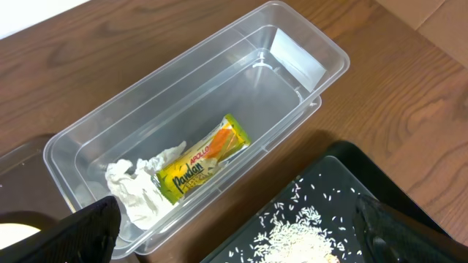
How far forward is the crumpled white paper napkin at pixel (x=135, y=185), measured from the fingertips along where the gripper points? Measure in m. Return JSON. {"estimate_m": 0.151}
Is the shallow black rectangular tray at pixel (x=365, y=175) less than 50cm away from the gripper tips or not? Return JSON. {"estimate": true}
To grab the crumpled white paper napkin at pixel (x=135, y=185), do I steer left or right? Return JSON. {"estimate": "left"}
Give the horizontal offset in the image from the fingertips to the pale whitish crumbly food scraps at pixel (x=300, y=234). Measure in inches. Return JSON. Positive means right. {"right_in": 3.3}
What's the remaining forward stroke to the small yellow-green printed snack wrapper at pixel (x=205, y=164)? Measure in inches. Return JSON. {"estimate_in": 7.4}
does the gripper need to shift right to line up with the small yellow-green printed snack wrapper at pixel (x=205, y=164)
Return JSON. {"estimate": false}
